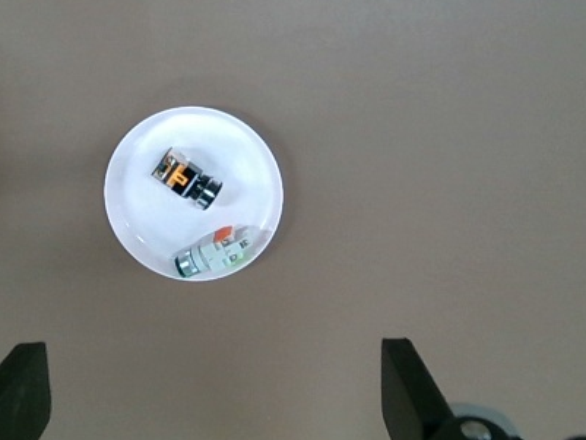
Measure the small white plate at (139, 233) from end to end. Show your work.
Real span ≈ 18.5 cm
Edges: (104, 194), (284, 194)
Span in pixels = 284 − 104 = 180 px
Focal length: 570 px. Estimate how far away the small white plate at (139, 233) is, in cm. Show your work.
Depth = focal length × real span / span in pixels = 570 × 18.5 / 180 = 58.6 cm
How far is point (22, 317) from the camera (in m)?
0.628
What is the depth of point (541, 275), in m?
0.603
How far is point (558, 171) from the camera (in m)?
0.586
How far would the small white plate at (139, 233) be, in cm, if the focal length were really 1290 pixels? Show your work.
Depth = focal length × real span / span in pixels = 1290 × 18.5 / 180 = 132.6 cm
